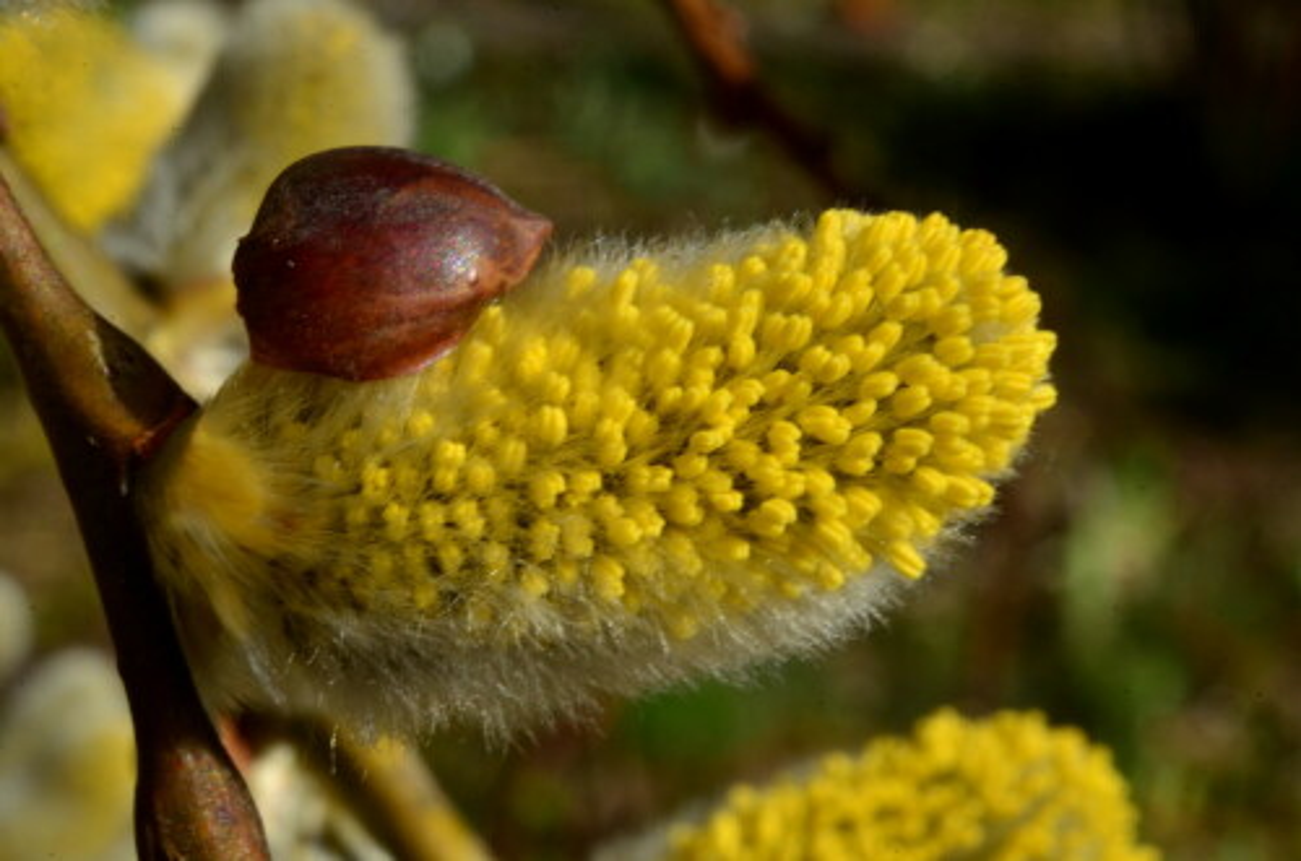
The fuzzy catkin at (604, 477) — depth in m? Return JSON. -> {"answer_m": 0.085}
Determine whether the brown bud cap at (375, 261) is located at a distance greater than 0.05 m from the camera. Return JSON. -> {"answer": true}
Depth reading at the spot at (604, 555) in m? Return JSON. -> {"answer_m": 0.085}
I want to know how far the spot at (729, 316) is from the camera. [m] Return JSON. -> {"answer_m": 0.085}
